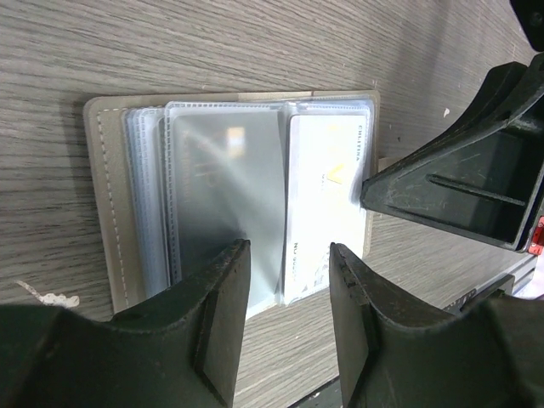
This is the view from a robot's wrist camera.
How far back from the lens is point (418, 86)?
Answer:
24 centimetres.
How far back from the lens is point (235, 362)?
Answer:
12 centimetres.
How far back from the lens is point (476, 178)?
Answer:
18 centimetres.
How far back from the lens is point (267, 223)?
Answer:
16 centimetres.
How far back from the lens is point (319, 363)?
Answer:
23 centimetres.
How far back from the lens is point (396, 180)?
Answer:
18 centimetres.
